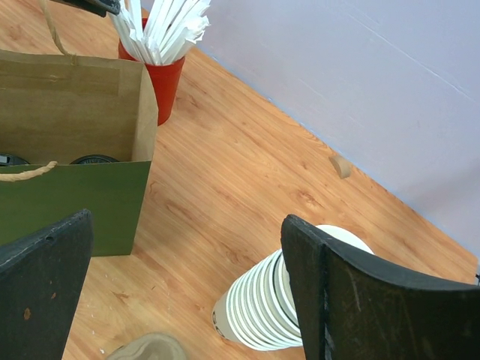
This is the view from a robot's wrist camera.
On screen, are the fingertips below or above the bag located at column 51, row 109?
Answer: below
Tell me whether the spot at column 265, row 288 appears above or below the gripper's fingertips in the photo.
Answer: below
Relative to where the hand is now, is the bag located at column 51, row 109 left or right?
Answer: left
